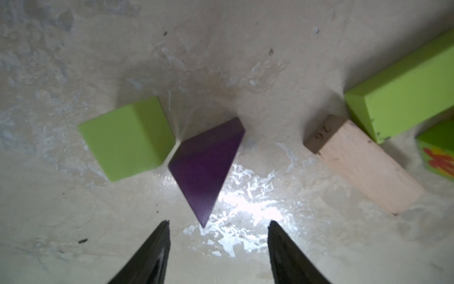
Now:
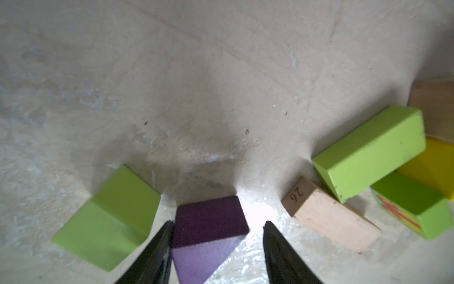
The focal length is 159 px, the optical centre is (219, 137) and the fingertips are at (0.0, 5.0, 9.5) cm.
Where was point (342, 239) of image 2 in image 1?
[375, 192]
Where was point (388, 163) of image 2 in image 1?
[445, 95]
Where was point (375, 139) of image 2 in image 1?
[431, 58]
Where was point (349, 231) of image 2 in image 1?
[385, 182]
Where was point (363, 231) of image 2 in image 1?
[403, 185]
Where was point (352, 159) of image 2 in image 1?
[397, 85]
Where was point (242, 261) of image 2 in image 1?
[255, 211]
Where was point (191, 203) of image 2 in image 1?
[205, 132]
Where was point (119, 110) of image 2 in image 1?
[140, 16]
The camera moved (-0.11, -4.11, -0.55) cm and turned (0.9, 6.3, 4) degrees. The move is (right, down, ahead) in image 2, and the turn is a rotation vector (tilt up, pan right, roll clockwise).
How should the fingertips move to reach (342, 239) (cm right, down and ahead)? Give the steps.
In image 1: (375, 192)
Lens distortion: small
Corrected for the turn = (375, 192) rotated by (-0.9, -6.3, -4) degrees = (348, 180)
Disparity in y = 180 − 239 = -59 px
Pixels from centre = 180 − 137 = 43 px
Depth = (focal length × move down − pixels from centre × move ahead) / disparity = (159 × (-4.11) − 43 × (-0.55)) / (-59) = (-653.49 − (-23.65)) / (-59) = -629.84 / (-59) = 10.7 cm
Right of the camera ≈ 8.4 cm
Down from the camera ≈ 6.4 cm
Offset = (right, down, depth) − fingertips = (8.4, 6.4, 10.7) − (0.0, 5.0, 9.5) = (8.4, 1.4, 1.2) cm
Would the fingertips close on that exact spot? no
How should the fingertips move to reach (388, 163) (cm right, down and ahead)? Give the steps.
In image 1: (445, 95)
Lens distortion: small
Corrected for the turn = (445, 95) rotated by (-0.9, -6.3, -4) degrees = (396, 90)
Disparity in y = 90 − 163 = -73 px
Pixels from centre = 90 − 137 = -47 px
Depth = (focal length × move down − pixels from centre × move ahead) / disparity = (159 × (-4.11) − (-47) × (-0.55)) / (-73) = (-653.49 − 25.85) / (-73) = -679.34 / (-73) = 9.3 cm
Right of the camera = (x − centre x) × depth / focal length = (388 − 219) × 9.3 / 159 = 9.9 cm
Down from the camera = (y − centre y) × depth / focal length = (163 − 137) × 9.3 / 159 = 1.5 cm
Offset = (right, down, depth) − fingertips = (9.9, 1.5, 9.3) − (0.0, 5.0, 9.5) = (9.9, -3.5, -0.2) cm
Would the fingertips close on that exact spot? no
